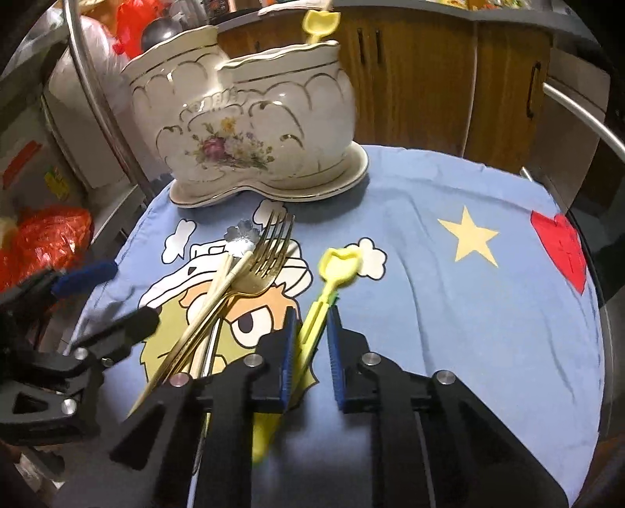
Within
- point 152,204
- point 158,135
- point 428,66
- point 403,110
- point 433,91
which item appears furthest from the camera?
point 403,110

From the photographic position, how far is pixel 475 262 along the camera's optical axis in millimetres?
131

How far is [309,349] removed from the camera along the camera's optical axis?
0.382 feet

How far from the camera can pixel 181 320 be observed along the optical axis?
141 mm

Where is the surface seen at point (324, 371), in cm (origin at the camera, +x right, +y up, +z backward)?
(0.7, -5.8, -11.1)

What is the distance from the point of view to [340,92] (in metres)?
0.120

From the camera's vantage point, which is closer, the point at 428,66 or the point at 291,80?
the point at 291,80

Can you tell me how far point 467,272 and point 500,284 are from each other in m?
0.026

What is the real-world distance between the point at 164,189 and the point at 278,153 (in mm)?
179

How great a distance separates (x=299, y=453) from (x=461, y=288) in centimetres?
12.7

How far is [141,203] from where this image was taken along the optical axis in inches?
16.36

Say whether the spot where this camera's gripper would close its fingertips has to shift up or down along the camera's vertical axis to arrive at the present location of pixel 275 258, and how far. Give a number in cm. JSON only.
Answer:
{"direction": "up", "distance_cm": 3.5}

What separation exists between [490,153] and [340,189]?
2.467ft

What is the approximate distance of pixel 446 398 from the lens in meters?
0.054

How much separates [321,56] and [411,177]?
122mm

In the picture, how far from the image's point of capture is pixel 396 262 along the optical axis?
0.144m

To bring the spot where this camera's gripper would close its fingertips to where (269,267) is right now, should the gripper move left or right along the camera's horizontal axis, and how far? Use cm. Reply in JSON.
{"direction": "left", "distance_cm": 2.7}

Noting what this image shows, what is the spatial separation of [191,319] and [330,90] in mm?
165

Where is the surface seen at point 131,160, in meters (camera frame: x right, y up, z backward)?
(-0.361, 0.194, -0.360)

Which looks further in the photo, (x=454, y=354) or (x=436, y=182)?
(x=436, y=182)

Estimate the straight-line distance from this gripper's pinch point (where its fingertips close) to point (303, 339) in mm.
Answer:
12

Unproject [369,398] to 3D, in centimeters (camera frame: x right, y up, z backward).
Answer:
(1.9, -4.4, -6.4)

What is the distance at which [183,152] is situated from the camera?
0.472 feet

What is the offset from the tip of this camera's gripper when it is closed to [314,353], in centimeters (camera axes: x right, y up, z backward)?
(0.2, -1.4, 1.1)

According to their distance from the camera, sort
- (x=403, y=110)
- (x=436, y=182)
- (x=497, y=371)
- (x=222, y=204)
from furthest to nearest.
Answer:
(x=403, y=110)
(x=222, y=204)
(x=436, y=182)
(x=497, y=371)

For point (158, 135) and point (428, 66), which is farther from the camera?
point (428, 66)

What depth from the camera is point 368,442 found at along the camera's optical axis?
0.085 metres
